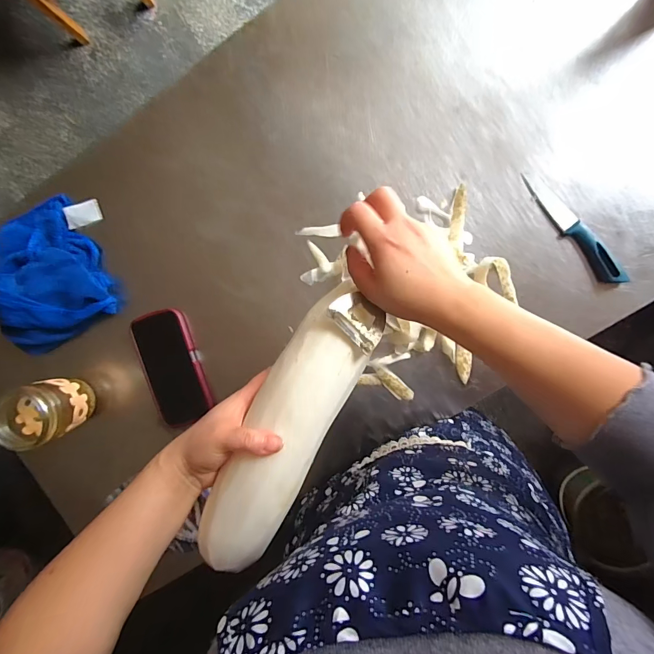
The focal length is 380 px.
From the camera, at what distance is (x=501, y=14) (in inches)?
18.68

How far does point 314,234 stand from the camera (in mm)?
521

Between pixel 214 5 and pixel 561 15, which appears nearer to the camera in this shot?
pixel 561 15

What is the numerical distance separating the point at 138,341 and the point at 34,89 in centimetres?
156.8

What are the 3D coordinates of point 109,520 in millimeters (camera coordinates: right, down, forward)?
(-180, 161, 317)

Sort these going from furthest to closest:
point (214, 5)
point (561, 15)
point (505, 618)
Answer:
1. point (214, 5)
2. point (561, 15)
3. point (505, 618)

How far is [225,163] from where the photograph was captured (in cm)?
54.4

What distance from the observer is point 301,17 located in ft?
1.642

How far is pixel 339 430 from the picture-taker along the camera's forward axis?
0.544 m

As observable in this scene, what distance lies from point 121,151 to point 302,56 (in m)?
0.294

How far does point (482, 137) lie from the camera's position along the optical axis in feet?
1.613

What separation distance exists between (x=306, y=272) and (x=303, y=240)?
45mm

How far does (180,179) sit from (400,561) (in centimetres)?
56.4

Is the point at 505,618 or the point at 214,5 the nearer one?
the point at 505,618

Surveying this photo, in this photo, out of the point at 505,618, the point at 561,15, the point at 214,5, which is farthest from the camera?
the point at 214,5

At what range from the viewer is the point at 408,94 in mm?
497

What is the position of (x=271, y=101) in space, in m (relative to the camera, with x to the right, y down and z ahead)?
(-0.075, -0.309, 0.522)

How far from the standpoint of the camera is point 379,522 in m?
0.242

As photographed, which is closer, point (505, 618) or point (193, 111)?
point (505, 618)

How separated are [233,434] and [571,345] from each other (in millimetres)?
271

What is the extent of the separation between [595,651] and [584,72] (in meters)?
0.605

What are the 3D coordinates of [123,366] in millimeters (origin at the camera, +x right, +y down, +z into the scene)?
(-329, 65, 621)

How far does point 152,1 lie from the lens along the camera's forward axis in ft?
4.500
